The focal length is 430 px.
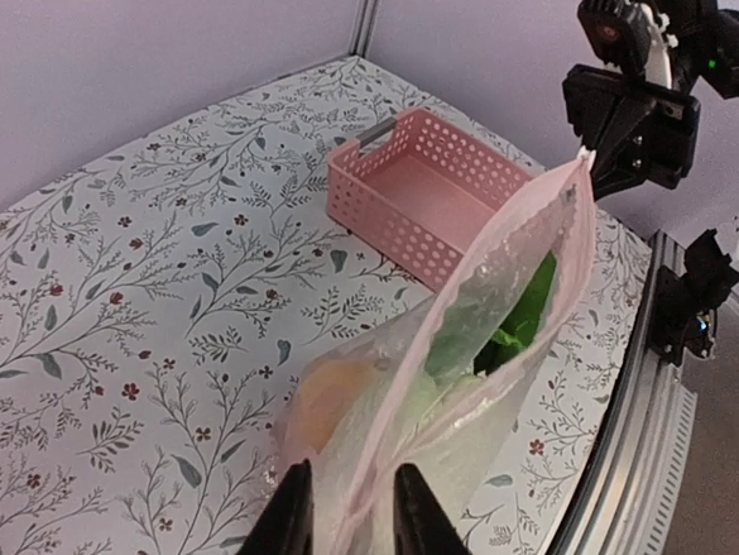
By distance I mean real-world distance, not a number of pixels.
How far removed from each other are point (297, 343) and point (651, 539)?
0.45 m

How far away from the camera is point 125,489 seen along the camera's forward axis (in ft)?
0.95

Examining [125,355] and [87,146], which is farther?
[87,146]

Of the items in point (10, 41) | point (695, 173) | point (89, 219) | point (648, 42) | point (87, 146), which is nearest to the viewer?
point (648, 42)

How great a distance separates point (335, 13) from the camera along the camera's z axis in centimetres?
73.1

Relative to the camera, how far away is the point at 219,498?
0.31 metres

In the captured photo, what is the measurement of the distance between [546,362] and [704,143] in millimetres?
502

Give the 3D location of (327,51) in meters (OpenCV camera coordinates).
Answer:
(-0.083, -0.463, 0.797)

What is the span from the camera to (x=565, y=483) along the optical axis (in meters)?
0.38

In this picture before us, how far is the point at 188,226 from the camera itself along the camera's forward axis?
466mm

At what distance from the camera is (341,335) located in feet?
1.41

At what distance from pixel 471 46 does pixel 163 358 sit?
733 millimetres

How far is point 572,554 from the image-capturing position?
1.091ft

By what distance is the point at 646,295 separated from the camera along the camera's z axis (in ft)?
1.91

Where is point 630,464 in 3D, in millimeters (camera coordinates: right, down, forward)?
(300, 215, 401)

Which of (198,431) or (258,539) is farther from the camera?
(198,431)

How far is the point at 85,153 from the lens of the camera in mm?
489

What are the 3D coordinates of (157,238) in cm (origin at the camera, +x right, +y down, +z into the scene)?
(-24.0, -4.3, 44.6)

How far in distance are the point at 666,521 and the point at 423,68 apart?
0.87m

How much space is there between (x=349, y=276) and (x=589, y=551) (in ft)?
1.30

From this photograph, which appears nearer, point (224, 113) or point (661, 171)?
point (661, 171)

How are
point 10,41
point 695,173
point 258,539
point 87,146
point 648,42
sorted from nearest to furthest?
point 258,539
point 648,42
point 10,41
point 87,146
point 695,173

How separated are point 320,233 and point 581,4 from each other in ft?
1.23
